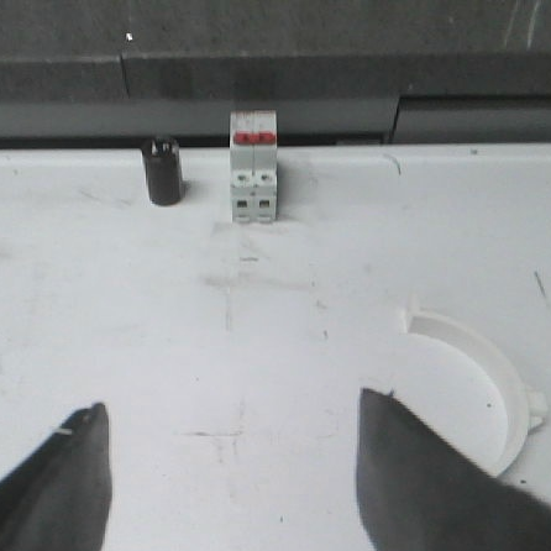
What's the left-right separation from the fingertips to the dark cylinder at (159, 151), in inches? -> Left: 2.2 inches
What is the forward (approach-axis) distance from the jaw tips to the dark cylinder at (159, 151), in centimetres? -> About 37.8 centimetres
